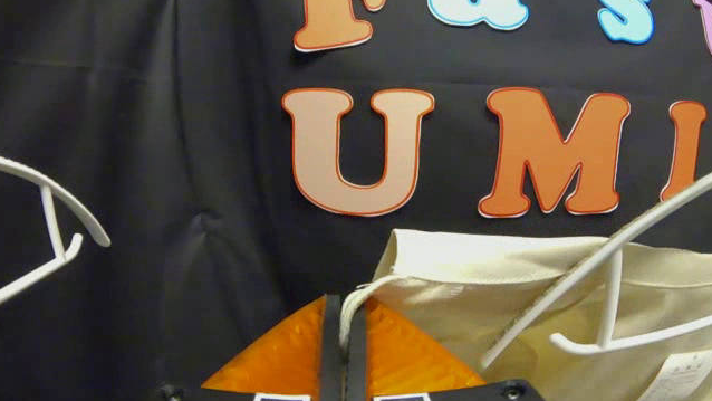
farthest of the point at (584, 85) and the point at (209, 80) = The point at (209, 80).
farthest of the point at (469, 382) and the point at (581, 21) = The point at (581, 21).
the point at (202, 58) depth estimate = 0.76 m.
